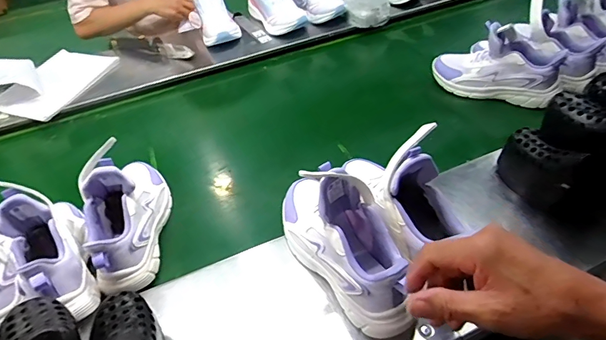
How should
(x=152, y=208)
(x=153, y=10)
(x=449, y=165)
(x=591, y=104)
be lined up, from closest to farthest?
(x=591, y=104) → (x=152, y=208) → (x=449, y=165) → (x=153, y=10)

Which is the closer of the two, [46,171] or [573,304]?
[573,304]

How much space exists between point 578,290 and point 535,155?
1.055ft

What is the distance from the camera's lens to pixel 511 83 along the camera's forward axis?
0.788 meters

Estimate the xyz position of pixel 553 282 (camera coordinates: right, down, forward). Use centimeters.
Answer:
(17.6, 7.9, 29.2)

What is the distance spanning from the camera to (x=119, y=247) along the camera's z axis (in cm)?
55.7

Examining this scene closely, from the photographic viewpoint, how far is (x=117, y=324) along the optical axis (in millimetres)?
435

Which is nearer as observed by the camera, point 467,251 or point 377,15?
point 467,251

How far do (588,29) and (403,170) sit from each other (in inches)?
26.02

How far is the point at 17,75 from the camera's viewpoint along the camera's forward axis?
3.173 feet

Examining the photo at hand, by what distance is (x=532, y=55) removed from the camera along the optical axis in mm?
791

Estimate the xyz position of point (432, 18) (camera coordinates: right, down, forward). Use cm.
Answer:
(36.4, -42.9, 117.0)

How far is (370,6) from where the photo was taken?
3.435 feet

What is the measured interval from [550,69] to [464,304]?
2.064ft

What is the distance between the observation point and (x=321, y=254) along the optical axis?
1.705 feet

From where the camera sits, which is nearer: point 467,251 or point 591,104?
point 467,251

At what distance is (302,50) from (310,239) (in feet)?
2.228

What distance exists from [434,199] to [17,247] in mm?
545

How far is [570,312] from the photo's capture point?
0.922 feet

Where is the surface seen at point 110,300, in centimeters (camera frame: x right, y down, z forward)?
(-21.5, 14.5, 46.2)

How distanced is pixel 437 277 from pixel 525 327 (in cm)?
7.9

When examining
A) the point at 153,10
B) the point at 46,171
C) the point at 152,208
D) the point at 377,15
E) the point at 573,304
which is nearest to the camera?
the point at 573,304

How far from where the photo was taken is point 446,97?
857 mm
